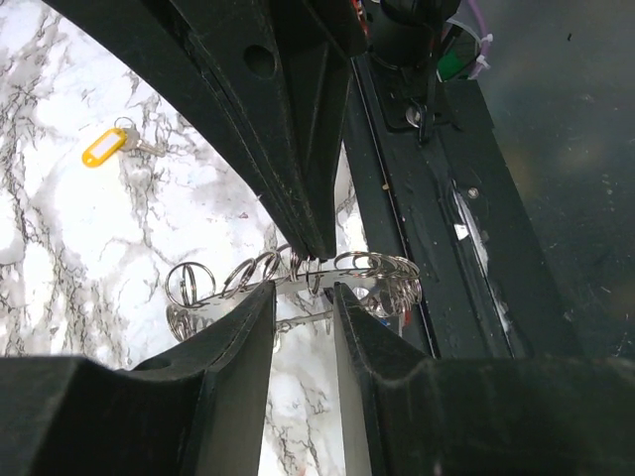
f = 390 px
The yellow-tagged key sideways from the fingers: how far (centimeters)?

19.7cm to the left

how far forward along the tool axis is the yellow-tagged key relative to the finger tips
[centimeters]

Roughly 24.2cm

